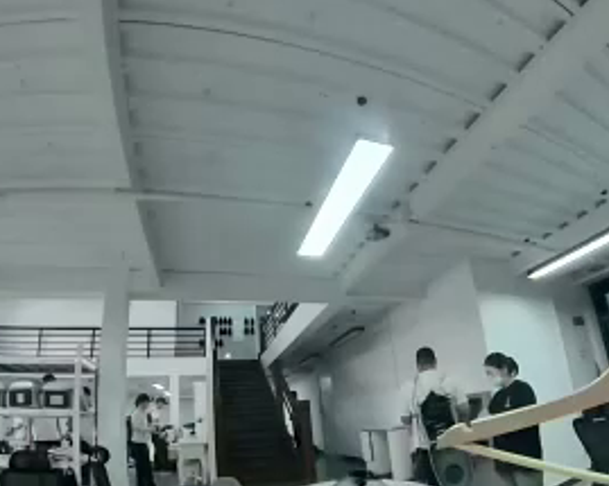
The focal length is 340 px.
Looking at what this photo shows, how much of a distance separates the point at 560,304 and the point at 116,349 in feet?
17.464

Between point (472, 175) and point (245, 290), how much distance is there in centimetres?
252.2

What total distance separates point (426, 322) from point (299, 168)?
2.805 metres

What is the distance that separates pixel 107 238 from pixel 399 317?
147.66 inches

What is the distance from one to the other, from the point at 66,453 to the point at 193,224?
85.08 inches

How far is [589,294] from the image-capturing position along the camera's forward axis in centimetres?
412.9

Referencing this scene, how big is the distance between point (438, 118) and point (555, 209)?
72.20 inches

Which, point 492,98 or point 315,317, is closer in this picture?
point 492,98

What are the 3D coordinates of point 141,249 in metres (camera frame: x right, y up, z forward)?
(-1.344, -0.022, 2.765)

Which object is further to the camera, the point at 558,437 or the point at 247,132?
the point at 558,437

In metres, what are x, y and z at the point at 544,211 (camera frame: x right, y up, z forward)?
(2.267, 0.396, 2.852)

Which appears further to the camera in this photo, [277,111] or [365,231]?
[365,231]

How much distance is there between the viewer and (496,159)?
2278 millimetres

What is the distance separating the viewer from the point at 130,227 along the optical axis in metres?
2.790

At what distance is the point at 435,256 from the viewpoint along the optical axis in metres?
3.662

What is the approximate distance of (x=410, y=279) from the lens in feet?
13.728

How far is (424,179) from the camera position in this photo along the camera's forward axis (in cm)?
245.2

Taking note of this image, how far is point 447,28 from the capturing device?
57.87 inches

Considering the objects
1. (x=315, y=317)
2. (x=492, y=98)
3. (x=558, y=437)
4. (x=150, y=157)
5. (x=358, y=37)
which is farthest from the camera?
(x=315, y=317)

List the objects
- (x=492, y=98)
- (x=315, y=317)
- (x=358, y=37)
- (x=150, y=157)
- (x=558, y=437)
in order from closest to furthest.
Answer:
(x=358, y=37)
(x=492, y=98)
(x=150, y=157)
(x=558, y=437)
(x=315, y=317)

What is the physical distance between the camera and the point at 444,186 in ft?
7.423

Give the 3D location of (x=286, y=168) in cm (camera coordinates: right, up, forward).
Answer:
(-12.4, 50.6, 235.4)

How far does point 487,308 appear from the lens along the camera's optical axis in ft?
11.018
